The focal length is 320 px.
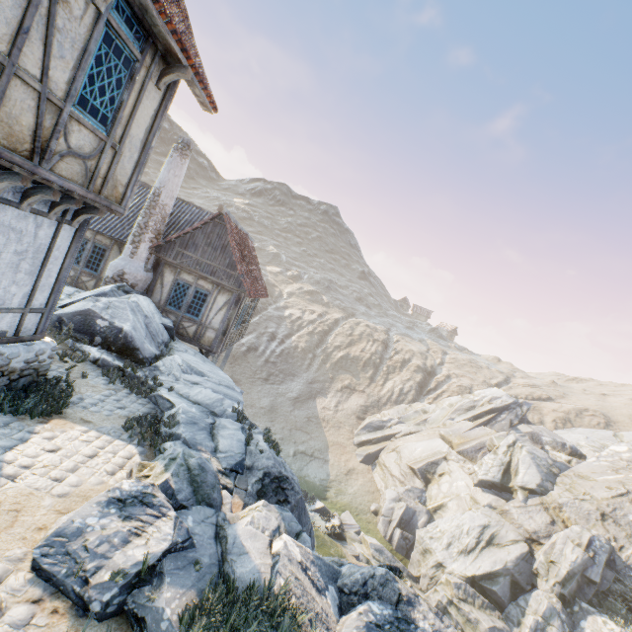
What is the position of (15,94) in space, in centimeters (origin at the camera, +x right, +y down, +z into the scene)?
(-366, -270, 385)

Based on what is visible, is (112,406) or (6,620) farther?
(112,406)

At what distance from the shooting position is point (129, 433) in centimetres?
642

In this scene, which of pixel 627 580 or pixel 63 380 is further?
pixel 627 580

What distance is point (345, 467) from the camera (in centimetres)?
2828

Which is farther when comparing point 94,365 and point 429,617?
point 94,365

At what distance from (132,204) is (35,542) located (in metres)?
15.1

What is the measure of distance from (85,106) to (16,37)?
1109 mm

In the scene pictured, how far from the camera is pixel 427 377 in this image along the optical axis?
156 ft

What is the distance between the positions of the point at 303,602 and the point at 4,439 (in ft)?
16.9

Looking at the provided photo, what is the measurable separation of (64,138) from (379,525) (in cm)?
2652

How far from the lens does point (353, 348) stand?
159 feet

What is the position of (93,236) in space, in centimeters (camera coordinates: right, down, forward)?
(-1008, -360, 1430)

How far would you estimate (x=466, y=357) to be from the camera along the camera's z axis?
5922 cm

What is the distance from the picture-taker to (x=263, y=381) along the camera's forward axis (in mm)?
36312

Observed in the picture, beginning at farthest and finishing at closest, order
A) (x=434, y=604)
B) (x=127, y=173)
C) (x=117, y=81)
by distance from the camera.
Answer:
(x=434, y=604) > (x=127, y=173) > (x=117, y=81)

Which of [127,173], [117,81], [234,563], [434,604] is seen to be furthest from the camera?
[434,604]

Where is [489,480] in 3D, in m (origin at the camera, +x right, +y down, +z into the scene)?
(12.74, 12.09, 23.23)

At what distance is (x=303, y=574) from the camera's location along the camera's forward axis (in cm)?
456

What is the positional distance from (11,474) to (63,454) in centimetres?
74

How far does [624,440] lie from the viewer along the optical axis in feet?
98.4

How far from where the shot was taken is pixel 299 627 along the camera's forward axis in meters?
3.82

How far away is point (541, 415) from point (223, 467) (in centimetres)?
4588
